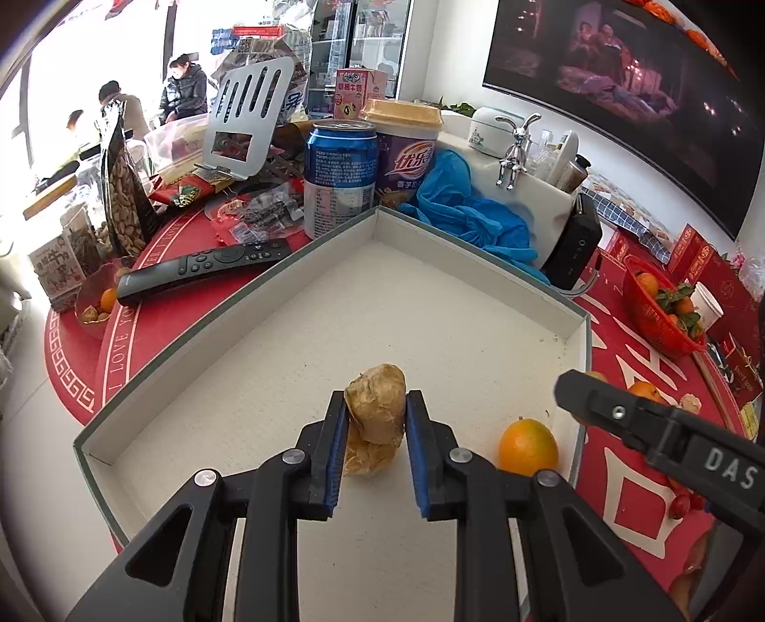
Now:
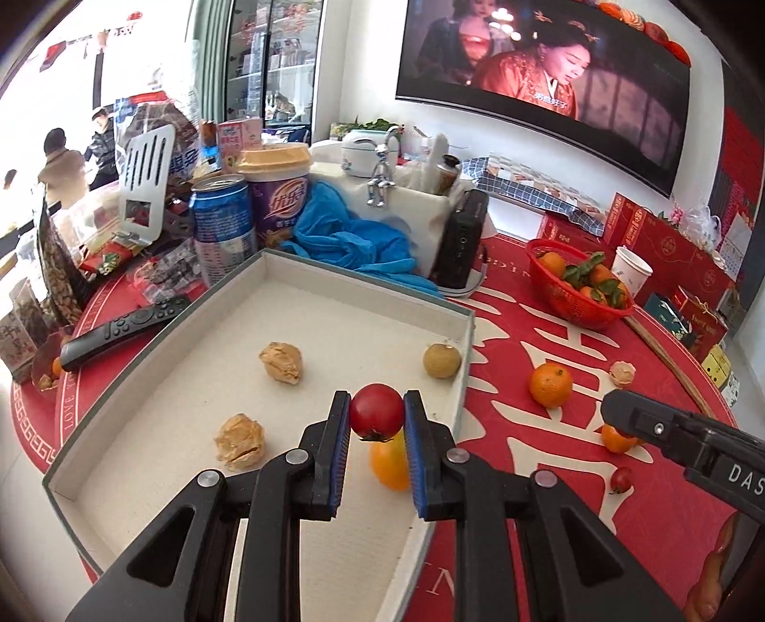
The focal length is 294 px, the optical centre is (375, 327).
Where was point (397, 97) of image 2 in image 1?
[484, 84]
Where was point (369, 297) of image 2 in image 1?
[493, 280]
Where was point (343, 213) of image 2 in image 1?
[466, 187]
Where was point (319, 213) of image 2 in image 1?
[442, 182]
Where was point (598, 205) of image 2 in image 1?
[668, 232]
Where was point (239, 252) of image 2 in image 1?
[357, 204]
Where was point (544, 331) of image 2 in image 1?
[633, 349]
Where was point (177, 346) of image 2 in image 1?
[279, 294]
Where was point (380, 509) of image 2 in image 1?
hidden
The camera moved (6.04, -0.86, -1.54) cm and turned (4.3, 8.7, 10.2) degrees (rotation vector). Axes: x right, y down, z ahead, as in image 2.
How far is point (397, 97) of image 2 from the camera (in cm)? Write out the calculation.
In image 1: (484, 84)
Lens distortion: too large to triangulate
Depth ≈ 139.0 cm
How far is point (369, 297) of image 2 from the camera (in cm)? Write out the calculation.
In image 1: (493, 280)
Lens distortion: too large to triangulate
Depth ≈ 25.9 cm
